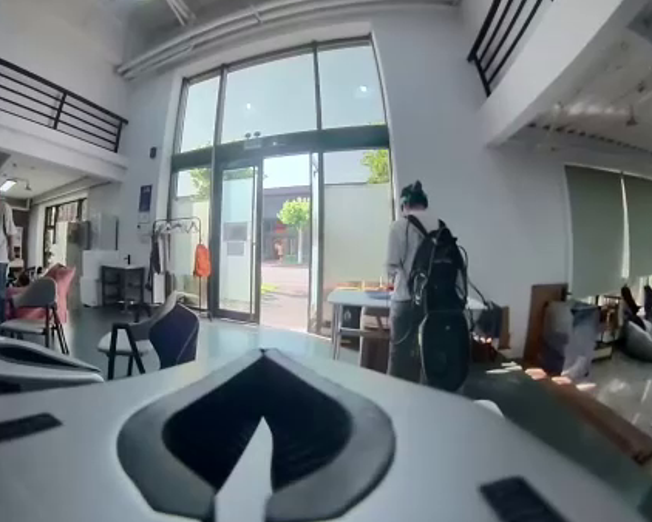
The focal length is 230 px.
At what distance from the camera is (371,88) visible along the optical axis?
285.6 centimetres

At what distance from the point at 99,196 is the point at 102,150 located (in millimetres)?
1145

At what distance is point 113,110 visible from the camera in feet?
8.656

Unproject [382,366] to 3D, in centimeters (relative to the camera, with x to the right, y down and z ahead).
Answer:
(50.7, 90.9, 200.3)

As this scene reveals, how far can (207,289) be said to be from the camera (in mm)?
3208

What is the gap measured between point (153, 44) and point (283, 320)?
5767 millimetres

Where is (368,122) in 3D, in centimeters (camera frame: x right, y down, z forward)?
(64.3, -182.8, 289.1)

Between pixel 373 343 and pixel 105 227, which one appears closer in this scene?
pixel 373 343

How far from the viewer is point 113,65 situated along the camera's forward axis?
2.311 metres

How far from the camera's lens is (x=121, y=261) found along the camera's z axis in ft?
10.135

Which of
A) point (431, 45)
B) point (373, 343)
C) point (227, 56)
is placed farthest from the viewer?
point (227, 56)

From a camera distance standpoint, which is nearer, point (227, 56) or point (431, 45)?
point (431, 45)

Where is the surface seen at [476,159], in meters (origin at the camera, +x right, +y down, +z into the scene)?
(1.848, -1.135, 2.535)

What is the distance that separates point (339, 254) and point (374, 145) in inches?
58.20

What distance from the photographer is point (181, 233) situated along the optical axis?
10.517 ft

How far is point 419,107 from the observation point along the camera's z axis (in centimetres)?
257.8

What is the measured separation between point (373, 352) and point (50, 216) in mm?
7578

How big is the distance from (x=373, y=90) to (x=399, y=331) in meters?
3.133

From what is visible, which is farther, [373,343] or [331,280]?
[331,280]

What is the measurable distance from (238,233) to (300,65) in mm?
2855

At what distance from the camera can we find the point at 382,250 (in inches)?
117.07

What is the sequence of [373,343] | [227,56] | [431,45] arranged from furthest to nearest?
[227,56] → [431,45] → [373,343]

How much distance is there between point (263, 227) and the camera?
317.3cm
